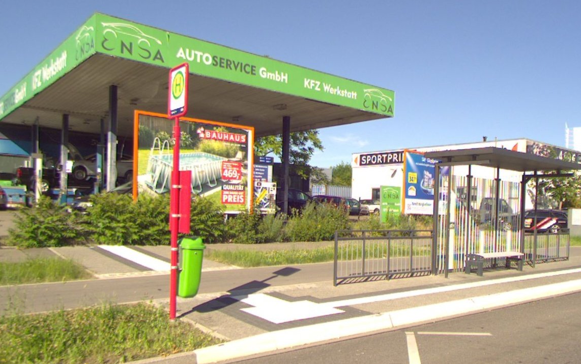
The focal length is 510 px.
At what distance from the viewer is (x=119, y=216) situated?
1340 cm

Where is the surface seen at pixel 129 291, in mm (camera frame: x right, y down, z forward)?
(-2470, 1624, 7834)

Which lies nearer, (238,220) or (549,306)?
(549,306)

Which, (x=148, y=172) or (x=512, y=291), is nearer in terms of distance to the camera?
(x=512, y=291)

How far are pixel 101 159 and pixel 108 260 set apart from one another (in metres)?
12.6

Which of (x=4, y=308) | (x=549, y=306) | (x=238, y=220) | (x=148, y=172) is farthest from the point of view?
(x=238, y=220)

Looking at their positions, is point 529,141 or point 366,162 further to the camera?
point 366,162

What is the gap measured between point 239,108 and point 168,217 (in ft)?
31.7

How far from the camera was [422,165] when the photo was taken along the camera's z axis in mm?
22200

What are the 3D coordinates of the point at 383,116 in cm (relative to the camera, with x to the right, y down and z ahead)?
(407, -274, 2204)

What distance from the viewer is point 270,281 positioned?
9.04 metres

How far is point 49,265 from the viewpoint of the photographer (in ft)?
30.0

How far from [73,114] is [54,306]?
67.0 ft

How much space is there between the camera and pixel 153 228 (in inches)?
539

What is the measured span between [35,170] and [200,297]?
2209 cm

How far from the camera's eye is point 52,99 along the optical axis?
22.3 metres

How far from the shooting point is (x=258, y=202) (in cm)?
1664

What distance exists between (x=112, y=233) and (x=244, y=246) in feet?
11.5

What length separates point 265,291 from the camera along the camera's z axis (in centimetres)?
815

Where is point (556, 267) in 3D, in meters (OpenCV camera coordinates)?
(6.71, 2.06, 12.26)

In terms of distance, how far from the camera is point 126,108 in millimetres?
23769

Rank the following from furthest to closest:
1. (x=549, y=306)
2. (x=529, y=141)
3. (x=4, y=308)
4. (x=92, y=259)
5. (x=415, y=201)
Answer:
1. (x=529, y=141)
2. (x=415, y=201)
3. (x=92, y=259)
4. (x=549, y=306)
5. (x=4, y=308)

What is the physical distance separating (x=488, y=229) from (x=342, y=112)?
40.5 feet
